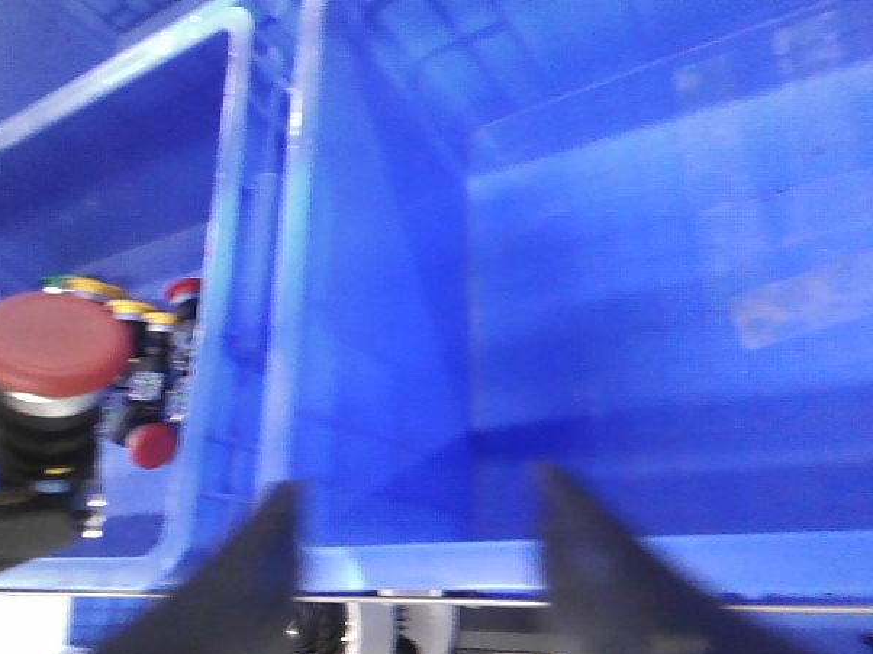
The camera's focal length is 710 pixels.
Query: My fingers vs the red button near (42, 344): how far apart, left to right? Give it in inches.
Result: 3.8 in left
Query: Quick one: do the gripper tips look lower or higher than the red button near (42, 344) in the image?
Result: lower
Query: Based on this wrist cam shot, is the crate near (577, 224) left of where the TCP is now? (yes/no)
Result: no
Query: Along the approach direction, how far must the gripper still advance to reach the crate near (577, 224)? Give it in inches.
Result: ~13.3 in
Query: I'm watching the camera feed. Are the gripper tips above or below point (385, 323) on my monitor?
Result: below
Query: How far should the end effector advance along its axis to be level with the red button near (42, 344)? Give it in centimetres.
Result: ~7.3 cm
